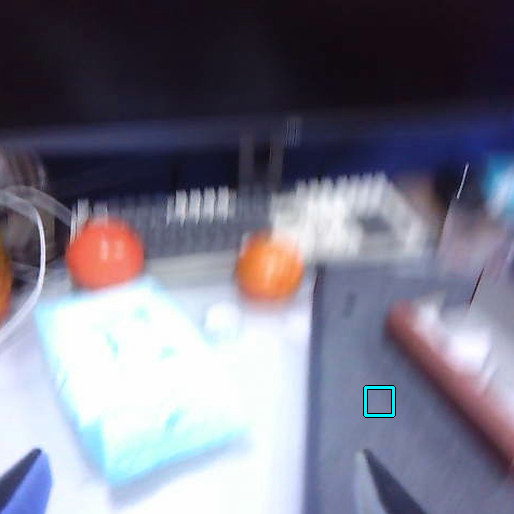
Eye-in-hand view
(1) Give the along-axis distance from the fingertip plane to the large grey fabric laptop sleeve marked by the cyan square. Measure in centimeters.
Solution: 23.2 cm
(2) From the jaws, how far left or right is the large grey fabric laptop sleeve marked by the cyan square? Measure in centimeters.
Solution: right: 11.5 cm
